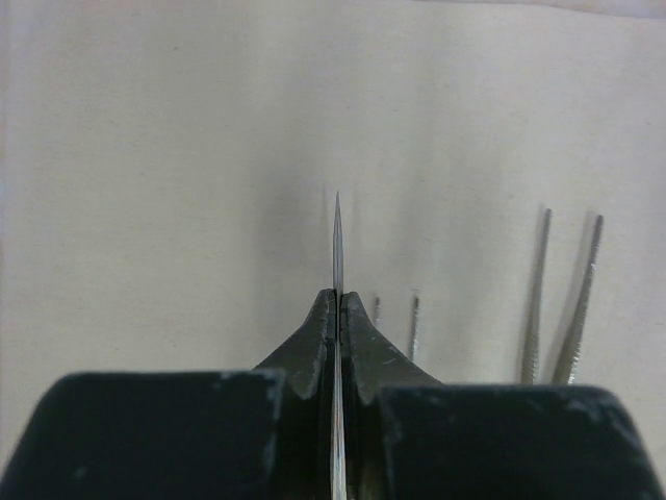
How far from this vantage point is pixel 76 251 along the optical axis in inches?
6.70

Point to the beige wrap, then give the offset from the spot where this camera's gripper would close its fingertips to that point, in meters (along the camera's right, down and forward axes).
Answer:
(156, 156), offset (-0.075, -0.057, 0.014)

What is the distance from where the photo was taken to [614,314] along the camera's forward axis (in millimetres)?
154

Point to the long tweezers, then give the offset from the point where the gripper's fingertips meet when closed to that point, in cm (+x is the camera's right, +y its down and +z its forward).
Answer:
[536, 292], offset (7.5, -0.3, 0.5)

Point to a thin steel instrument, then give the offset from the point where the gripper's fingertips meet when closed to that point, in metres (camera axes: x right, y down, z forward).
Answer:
[337, 234], offset (-0.001, -0.025, 0.011)

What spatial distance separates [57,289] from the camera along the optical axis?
17.3cm

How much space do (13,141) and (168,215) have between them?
75mm

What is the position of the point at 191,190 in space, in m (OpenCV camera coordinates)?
(-0.059, -0.024, 0.163)

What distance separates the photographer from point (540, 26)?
0.147 metres

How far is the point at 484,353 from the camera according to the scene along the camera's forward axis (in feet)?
0.522

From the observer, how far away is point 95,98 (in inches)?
6.45

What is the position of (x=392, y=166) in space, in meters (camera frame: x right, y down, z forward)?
(0.021, -0.032, 0.156)

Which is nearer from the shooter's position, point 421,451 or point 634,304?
point 421,451

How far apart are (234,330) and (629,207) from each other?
16.0 centimetres

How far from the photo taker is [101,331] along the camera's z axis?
172mm

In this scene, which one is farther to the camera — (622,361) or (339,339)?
(622,361)

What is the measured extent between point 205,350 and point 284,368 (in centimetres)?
10.1

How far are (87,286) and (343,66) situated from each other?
0.457 ft

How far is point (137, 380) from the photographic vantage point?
3.4 centimetres

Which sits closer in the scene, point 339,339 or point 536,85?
point 339,339
